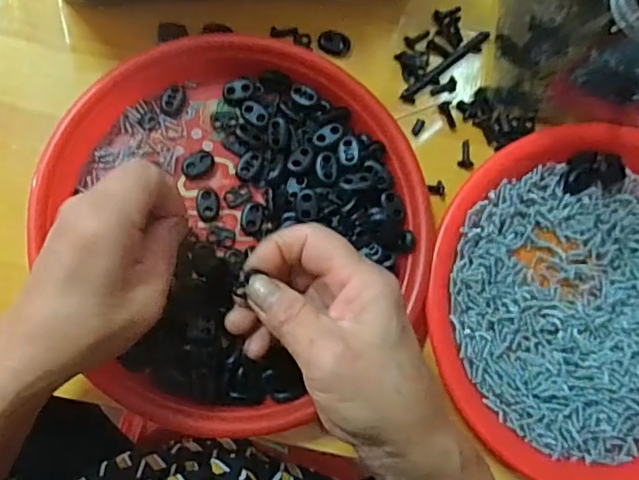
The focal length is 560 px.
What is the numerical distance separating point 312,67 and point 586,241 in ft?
0.705

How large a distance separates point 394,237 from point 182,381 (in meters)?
0.157

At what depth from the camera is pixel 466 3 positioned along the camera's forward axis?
16.23 inches

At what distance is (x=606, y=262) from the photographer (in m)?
0.403

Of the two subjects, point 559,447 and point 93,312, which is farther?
point 559,447

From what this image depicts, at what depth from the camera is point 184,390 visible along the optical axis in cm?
32.3

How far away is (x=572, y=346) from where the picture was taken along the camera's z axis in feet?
1.259

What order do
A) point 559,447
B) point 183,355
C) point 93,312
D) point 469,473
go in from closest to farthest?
point 93,312, point 469,473, point 183,355, point 559,447

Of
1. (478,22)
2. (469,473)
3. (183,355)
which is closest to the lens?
(469,473)

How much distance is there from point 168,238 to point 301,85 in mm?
149

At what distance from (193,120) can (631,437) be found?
1.121 feet

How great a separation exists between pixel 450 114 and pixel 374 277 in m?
0.183

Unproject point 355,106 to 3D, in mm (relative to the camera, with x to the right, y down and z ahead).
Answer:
(20, -85, 363)

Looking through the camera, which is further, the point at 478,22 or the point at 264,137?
the point at 478,22

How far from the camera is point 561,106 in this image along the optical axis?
15.96 inches

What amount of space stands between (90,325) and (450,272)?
8.80 inches

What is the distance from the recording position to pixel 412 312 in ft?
1.150

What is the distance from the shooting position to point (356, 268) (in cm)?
26.5

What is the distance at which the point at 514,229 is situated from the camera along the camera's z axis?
1.285 ft

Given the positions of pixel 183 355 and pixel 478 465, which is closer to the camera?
pixel 478 465

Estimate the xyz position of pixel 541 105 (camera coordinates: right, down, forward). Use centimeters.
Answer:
(14.5, -9.1, 40.7)

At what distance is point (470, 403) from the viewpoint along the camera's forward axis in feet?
1.184

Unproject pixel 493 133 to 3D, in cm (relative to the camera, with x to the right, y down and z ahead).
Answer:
(11.4, -7.3, 40.3)
